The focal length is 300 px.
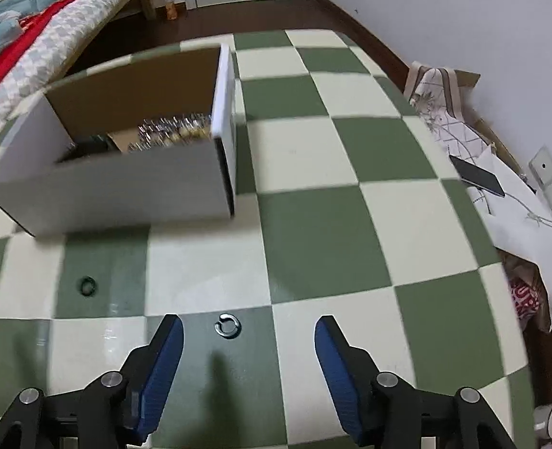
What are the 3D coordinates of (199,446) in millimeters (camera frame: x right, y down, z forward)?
(-38, 117, 120)

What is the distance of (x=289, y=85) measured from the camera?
28.5 centimetres

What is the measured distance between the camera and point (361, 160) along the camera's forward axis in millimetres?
227

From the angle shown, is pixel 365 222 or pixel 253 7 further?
pixel 253 7

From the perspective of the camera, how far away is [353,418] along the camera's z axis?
6.0cm

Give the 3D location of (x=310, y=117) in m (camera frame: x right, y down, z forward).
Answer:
(0.033, -0.097, 0.255)

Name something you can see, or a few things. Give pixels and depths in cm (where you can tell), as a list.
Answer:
- silver ring (227, 325)
- phone (481, 176): 55.1 cm
- dark ring (87, 287)
- green-and-cream checked table (327, 217): 19.8 cm
- white cardboard box (136, 188): 15.8 cm

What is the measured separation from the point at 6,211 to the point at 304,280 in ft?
0.74

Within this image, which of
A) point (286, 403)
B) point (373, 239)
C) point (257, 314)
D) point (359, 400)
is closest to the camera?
point (359, 400)

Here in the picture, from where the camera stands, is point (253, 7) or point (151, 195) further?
point (253, 7)

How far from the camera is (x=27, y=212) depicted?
0.526 ft

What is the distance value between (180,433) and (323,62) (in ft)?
1.24

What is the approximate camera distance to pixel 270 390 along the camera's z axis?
14.0 centimetres

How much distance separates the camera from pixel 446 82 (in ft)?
1.99

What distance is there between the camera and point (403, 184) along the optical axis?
0.21 m

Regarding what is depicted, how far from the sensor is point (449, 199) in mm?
209

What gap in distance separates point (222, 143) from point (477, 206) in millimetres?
580

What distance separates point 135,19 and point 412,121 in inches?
93.25
